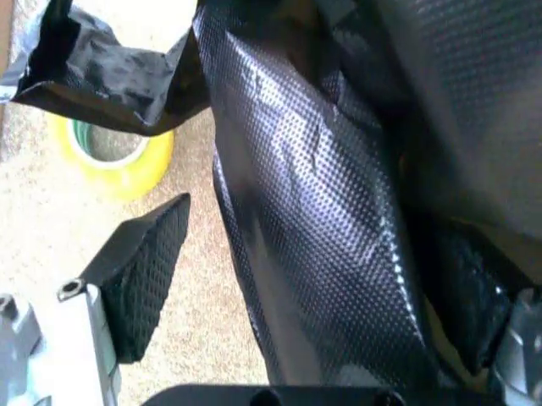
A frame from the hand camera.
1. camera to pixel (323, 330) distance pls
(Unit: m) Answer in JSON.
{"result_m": 0.092}
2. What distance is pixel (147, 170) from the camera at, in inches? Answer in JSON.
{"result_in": 12.0}
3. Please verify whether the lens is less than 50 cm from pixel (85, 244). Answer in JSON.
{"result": true}
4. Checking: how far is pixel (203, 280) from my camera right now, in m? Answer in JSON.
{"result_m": 0.326}
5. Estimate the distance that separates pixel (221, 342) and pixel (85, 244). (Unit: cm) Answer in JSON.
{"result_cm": 17.5}
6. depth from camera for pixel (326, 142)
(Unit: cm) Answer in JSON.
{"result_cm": 7.9}
